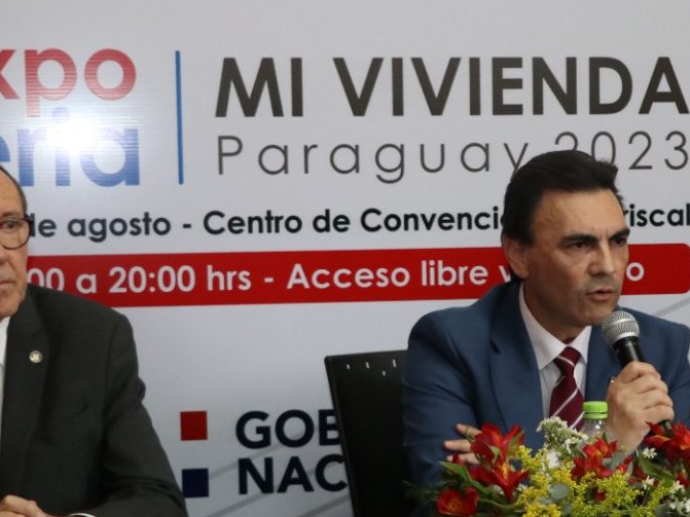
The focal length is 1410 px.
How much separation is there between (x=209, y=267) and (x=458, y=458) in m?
1.74

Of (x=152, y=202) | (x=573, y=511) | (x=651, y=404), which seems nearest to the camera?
(x=573, y=511)

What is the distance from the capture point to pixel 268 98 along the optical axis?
3730 millimetres

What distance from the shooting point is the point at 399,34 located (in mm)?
3765

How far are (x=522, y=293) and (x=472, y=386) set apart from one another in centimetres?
27

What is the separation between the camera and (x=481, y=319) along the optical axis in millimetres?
2935

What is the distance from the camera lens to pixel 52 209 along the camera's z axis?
3.73 m

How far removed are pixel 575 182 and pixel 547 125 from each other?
0.80m

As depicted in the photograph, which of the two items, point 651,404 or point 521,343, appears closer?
point 651,404

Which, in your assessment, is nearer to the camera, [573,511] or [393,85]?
[573,511]

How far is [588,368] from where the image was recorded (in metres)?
2.94

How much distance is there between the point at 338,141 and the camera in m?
3.75

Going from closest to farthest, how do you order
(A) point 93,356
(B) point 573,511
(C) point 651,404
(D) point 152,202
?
(B) point 573,511, (C) point 651,404, (A) point 93,356, (D) point 152,202

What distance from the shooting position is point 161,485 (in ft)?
8.90

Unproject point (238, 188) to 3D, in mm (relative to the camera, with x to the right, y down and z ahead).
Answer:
(-276, -181, 3740)

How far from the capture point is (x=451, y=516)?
1.83 m

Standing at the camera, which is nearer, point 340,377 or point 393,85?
point 340,377

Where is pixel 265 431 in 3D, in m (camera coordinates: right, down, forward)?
(-0.21, 0.46, 3.76)

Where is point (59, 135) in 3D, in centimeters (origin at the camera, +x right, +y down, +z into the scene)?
(-73, -31, 373)

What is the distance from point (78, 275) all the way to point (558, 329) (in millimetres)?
1363

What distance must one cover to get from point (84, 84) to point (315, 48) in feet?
1.95

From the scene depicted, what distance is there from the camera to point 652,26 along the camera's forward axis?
382cm

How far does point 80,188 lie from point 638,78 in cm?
151
